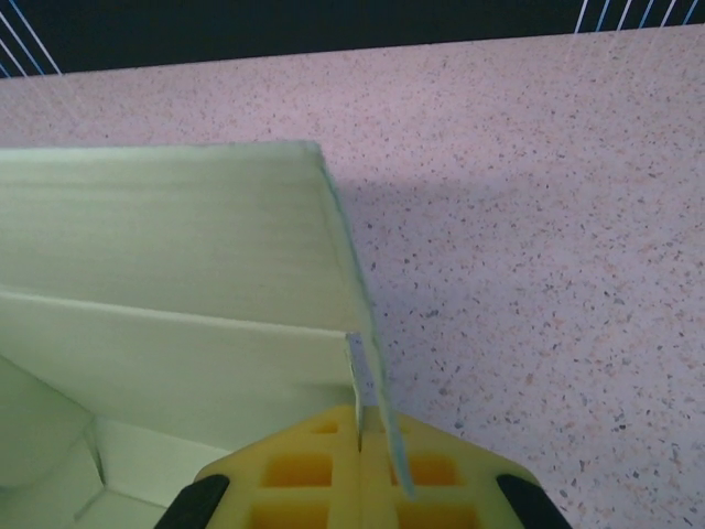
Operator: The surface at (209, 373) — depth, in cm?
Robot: about 12.8 centimeters
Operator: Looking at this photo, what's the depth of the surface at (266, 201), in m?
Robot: about 0.070 meters
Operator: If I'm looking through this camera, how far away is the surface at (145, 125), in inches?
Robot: about 14.5 inches
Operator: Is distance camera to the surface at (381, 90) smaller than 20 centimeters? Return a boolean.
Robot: false
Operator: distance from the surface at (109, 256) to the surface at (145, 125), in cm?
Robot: about 32.7 centimeters
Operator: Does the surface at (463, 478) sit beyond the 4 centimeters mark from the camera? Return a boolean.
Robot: true
